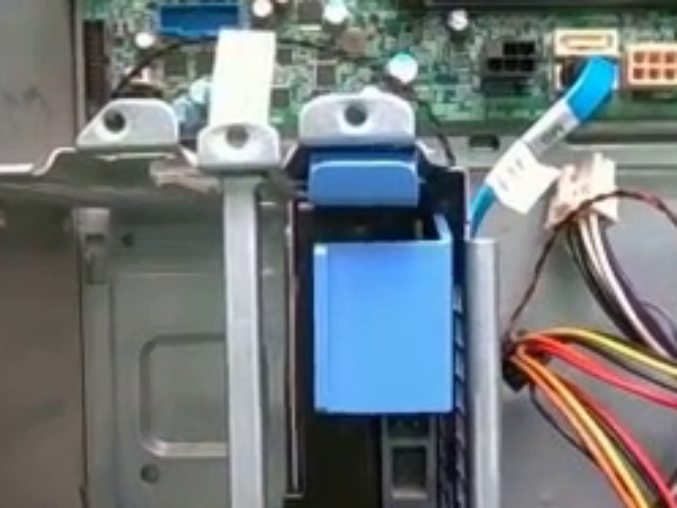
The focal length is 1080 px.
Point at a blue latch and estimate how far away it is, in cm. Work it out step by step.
Location: (383, 296)
Edges: (383, 244), (383, 413)
Span in pixels = 413 - 244 = 169 px
Actual span ≈ 2.6 cm
Distance from the camera = focal length * actual span / span in pixels = 1080 * 2.6 / 169 = 16.6 cm
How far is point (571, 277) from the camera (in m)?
0.32
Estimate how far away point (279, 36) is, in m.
0.30
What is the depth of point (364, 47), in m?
0.30
